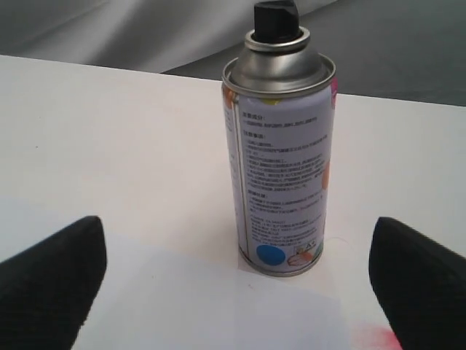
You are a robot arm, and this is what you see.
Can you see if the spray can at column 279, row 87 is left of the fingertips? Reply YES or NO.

NO

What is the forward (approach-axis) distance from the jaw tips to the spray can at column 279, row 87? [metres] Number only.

0.069

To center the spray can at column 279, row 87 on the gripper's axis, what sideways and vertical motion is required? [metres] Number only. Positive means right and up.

[0.021, 0.047]

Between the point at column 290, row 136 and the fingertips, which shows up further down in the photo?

the fingertips

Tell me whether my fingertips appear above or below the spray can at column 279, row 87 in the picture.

below

